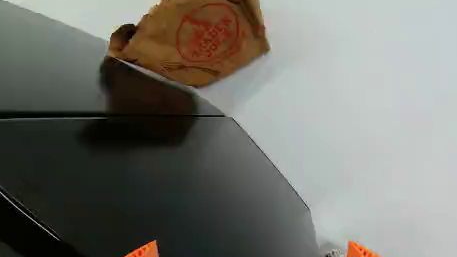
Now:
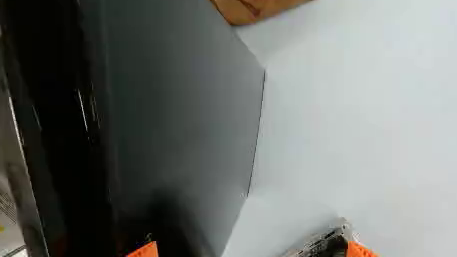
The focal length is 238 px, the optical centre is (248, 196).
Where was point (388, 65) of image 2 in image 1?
[344, 97]
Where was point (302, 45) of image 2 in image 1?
[263, 93]
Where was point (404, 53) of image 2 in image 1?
[357, 84]
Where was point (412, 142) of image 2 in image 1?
[384, 161]
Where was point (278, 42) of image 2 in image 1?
[241, 93]
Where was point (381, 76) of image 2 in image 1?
[340, 107]
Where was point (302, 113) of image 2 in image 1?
[274, 151]
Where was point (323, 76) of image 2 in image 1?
[287, 116]
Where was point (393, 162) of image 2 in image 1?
[370, 182]
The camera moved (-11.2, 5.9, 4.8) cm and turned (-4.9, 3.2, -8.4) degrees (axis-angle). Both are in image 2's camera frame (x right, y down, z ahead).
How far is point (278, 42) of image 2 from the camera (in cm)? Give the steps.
Same point in image 1: (241, 93)
Lens distortion: small
Corrected for the turn = (241, 93) rotated by (4.9, -3.2, 8.4) degrees = (244, 67)
Disparity in x = 244 - 278 = -34 px
Pixels from centre = 244 - 248 = -4 px
Depth = (focal length * move right - pixels from centre * move ahead) / disparity = (238 * (-11.2) - (-4) * 4.8) / (-34) = (-2665.6 - (-19.2)) / (-34) = -2646.4 / (-34) = 77.8 cm
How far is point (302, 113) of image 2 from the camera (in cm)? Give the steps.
Same point in image 1: (274, 151)
Lens distortion: small
Corrected for the turn = (274, 151) rotated by (4.9, -3.2, 8.4) degrees = (269, 133)
Disparity in x = 269 - 302 = -33 px
Pixels from centre = 269 - 248 = 21 px
Depth = (focal length * move right - pixels from centre * move ahead) / disparity = (238 * (-11.2) - 21 * 4.8) / (-33) = (-2665.6 - 100.8) / (-33) = -2766.4 / (-33) = 83.8 cm
